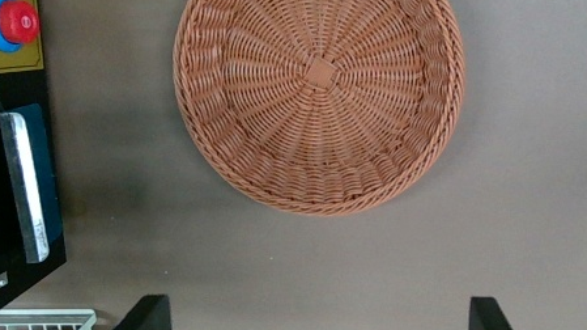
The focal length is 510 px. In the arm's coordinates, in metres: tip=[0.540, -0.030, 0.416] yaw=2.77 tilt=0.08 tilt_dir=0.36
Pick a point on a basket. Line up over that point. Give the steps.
Basket: at (319, 63)
Where the gripper would land: (369, 110)
Error right in the image: about -0.052 m
Error up in the image: about 0.052 m
Image right, in the arm's axes = (cos(yaw), sin(yaw)) = (cos(2.77), sin(2.77)) = (-0.932, 0.363)
Image up, in the arm's axes = (-sin(yaw), cos(yaw)) = (-0.363, -0.932)
Move = error right * image right + error up * image up = -0.052 * (-0.932, 0.363) + 0.052 * (-0.363, -0.932) = (0.030, -0.067) m
Target = tip + move = (0.540, -0.030) + (0.030, -0.067) = (0.570, -0.097) m
Length of the move = sqrt(0.030^2 + (-0.067)^2) = 0.073 m
Lined up before moving (within 0.02 m)? 0.073 >= 0.02, so no
